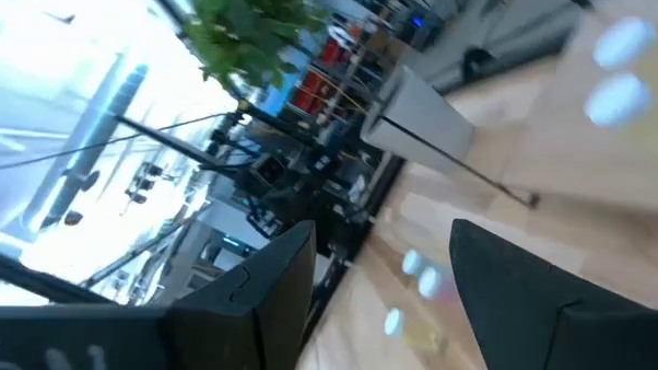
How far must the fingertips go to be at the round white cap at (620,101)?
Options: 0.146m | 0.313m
0.146m
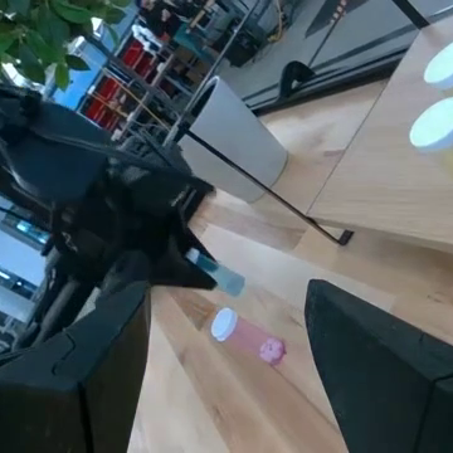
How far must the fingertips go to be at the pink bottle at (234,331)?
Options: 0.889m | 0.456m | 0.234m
0.234m
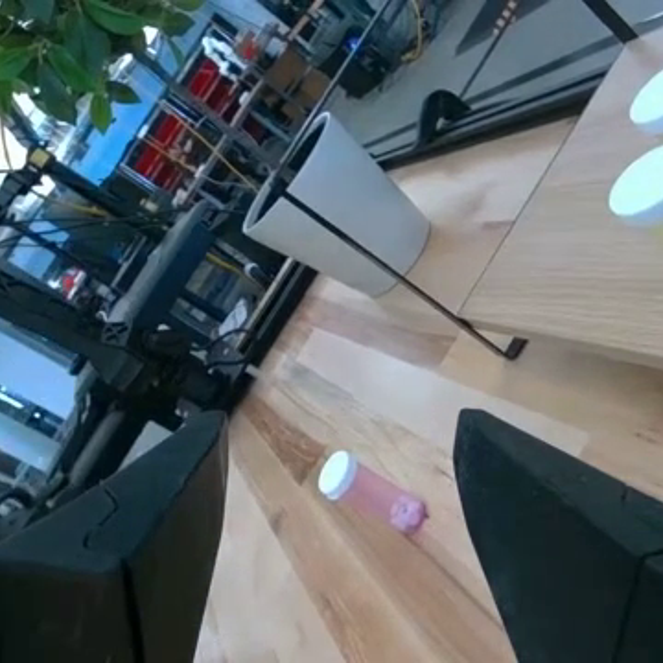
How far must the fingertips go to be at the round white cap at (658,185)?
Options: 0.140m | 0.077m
0.140m
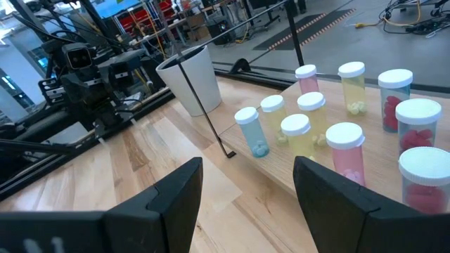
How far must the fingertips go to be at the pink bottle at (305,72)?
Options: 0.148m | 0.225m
0.225m
